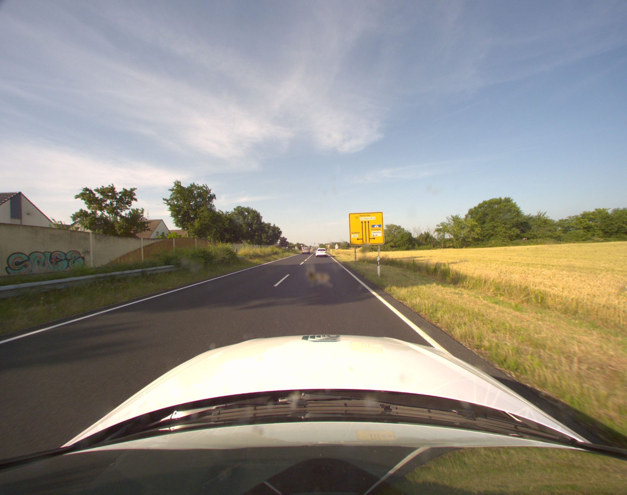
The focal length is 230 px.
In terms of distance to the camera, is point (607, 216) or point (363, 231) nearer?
point (363, 231)

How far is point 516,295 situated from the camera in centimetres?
814

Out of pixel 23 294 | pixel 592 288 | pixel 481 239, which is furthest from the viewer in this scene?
pixel 481 239

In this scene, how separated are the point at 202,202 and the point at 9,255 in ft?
117

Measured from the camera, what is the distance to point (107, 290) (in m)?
7.86

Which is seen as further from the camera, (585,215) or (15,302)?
(585,215)

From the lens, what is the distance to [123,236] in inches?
1123

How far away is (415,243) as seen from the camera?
63.4 metres

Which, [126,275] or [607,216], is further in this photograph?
[607,216]

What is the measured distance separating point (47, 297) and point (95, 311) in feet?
6.32

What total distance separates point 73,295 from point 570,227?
111621mm

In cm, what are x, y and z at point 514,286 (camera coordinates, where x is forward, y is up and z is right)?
(868, -149, 726)

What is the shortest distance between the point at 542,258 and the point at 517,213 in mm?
64647

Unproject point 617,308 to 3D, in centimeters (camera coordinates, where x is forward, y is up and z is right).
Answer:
(587, -155, 750)

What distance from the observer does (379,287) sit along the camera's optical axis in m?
8.94

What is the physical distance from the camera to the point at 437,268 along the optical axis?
14.0 m

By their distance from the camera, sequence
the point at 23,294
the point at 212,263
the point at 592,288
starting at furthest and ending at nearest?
1. the point at 212,263
2. the point at 592,288
3. the point at 23,294

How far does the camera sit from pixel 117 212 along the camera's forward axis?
27242mm

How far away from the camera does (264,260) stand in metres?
27.2

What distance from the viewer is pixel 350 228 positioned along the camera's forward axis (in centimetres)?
2384

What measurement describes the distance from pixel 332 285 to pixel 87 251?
23667 millimetres

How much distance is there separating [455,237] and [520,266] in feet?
184

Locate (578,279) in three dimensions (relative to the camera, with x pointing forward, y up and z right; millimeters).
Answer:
(9421, -1330, 10446)
